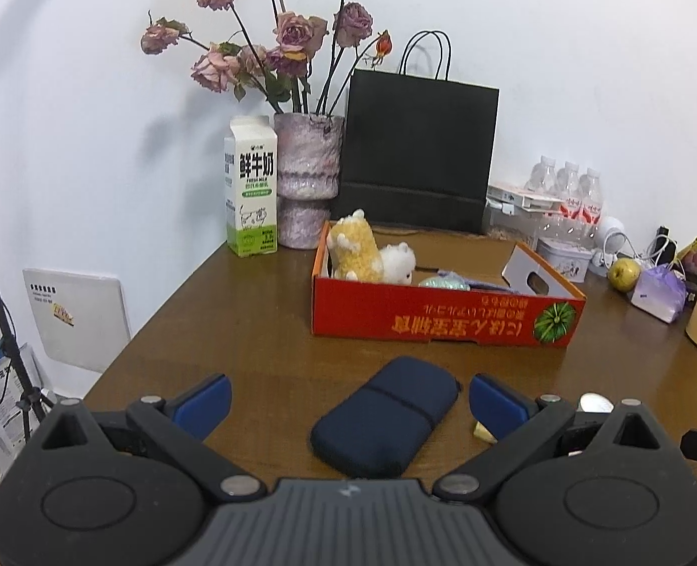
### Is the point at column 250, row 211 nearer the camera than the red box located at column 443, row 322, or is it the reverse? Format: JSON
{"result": "red box located at column 443, row 322"}

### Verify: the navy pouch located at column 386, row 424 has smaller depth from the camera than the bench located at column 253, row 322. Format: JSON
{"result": true}

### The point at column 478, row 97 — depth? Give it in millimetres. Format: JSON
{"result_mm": 540}

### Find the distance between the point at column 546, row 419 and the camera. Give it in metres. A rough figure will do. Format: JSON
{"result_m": 0.08}

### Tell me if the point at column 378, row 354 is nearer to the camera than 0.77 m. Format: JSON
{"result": true}

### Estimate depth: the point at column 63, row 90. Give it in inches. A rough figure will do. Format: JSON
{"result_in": 25}

